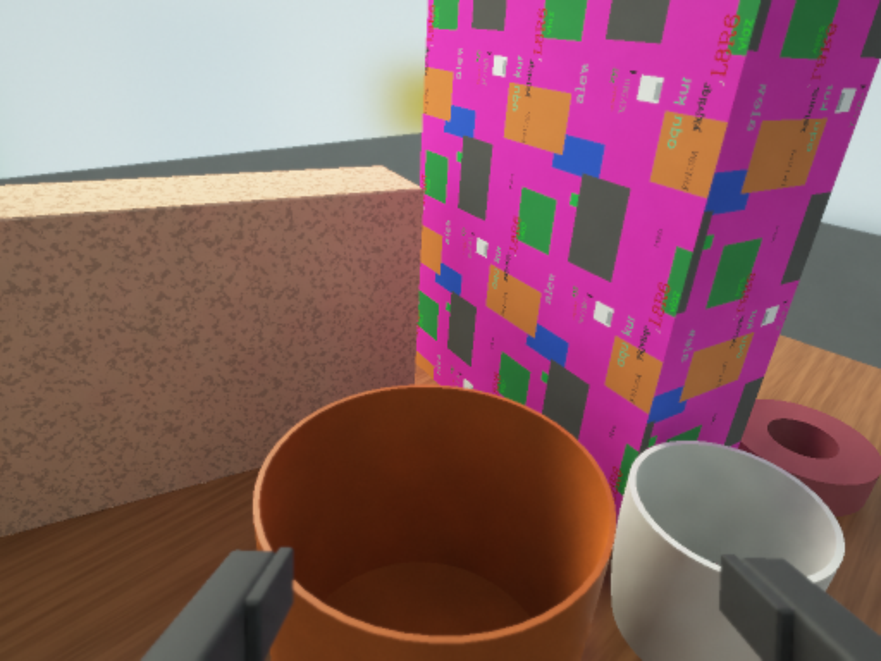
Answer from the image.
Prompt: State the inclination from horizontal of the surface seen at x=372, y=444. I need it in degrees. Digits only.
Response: 90

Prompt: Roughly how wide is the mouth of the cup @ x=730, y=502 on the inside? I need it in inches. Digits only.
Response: 2.4

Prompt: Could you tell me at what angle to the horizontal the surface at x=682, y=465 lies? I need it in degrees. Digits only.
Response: 89

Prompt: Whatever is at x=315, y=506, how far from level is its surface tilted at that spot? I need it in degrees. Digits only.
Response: 89

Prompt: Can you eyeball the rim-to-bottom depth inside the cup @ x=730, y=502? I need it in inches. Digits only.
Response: 2.0

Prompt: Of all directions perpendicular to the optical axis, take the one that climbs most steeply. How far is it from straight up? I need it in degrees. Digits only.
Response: 27

